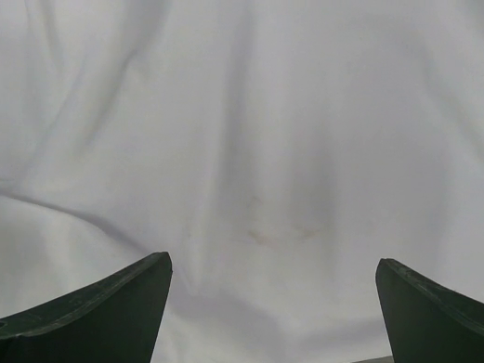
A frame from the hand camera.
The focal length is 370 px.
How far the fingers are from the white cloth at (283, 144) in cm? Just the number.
13

